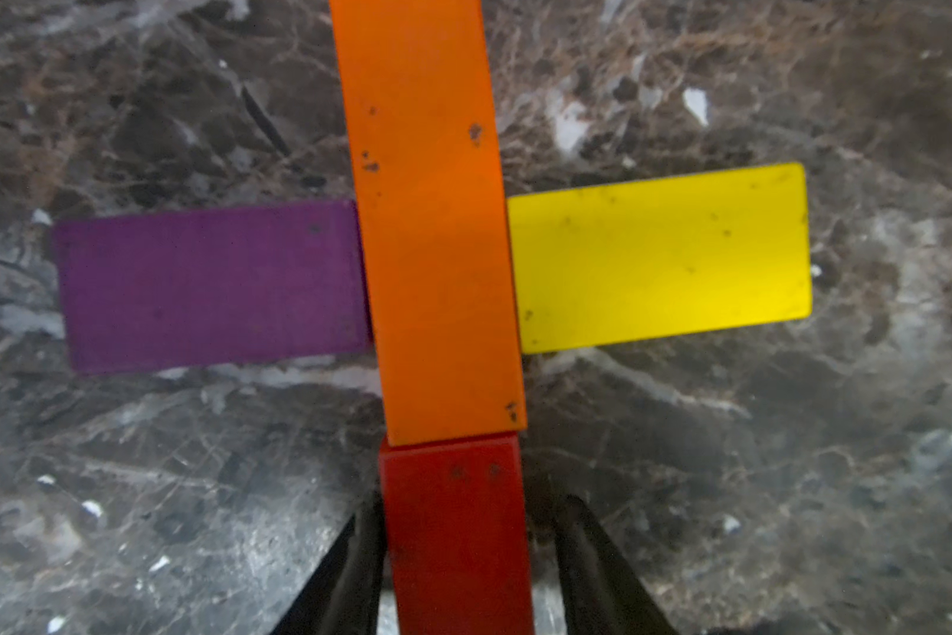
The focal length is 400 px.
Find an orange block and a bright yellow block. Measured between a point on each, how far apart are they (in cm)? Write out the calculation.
Orange block: at (405, 8), depth ≈ 7.5 cm
Bright yellow block: at (677, 254), depth ≈ 7.9 cm
Difference in the image plane ≈ 6.9 cm
Depth difference = 7.9 − 7.5 = 0.4 cm
Straight-line distance = √(difference in the image plane² + depth difference²) = √(6.9² + 0.4²) = 6.9 cm
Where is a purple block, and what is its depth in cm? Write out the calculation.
Position in the image: (216, 286)
Opposite edges: (60, 299), (363, 275)
Span in pixels = √((363 − 60)² + (299 − 275)²) = 304 px
True span ≈ 5.9 cm
Depth = focal length × true span / span in pixels = 400 × 5.9 / 304 = 7.8 cm
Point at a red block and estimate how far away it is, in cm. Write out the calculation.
Position in the image: (452, 485)
Opposite edges: (389, 553), (526, 541)
Span in pixels = √((526 − 389)² + (553 − 541)²) = 138 px
True span ≈ 2.8 cm
Depth = focal length × true span / span in pixels = 400 × 2.8 / 138 = 8.1 cm
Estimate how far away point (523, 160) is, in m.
0.09
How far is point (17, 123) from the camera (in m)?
0.09
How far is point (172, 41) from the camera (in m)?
0.09
